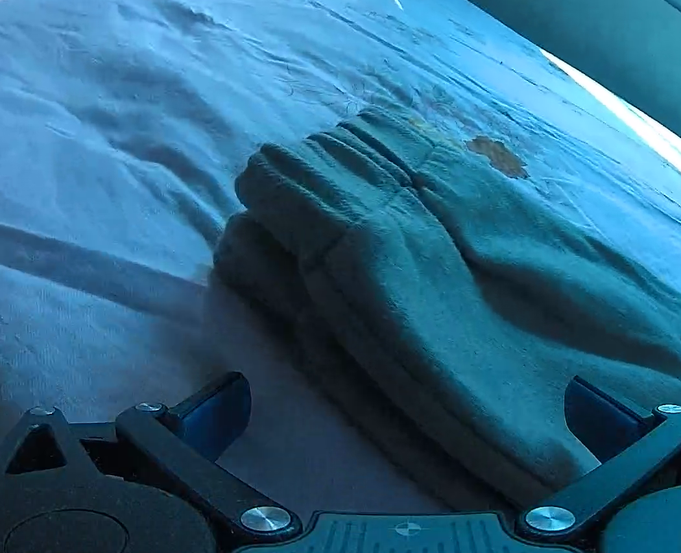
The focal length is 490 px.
- Of the point at 568,135 and the point at 475,496, which sits deeper in the scene?
- The point at 568,135 is the more distant one.
- Camera distance of the point at 625,70, in centimeters? Roughly is fine.
- 131 cm.
- Estimate depth: the point at 111,452. Use centimeters. Roughly is fine.
- 9 cm from the camera.
- Which one's nearer, the point at 635,146 or the point at 110,444?
- Going with the point at 110,444.
